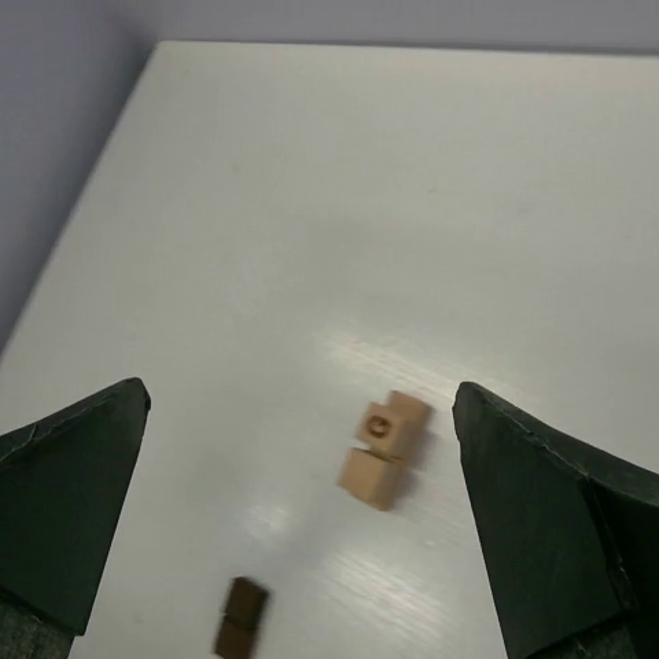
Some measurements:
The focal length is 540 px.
Prompt: Quick check: width of the square-set dark block seen at 246,597 in centimeters? A rough figure will do. Use a full sentence.
Response: Measured across, the square-set dark block seen at 246,597 comes to 3 centimetres.

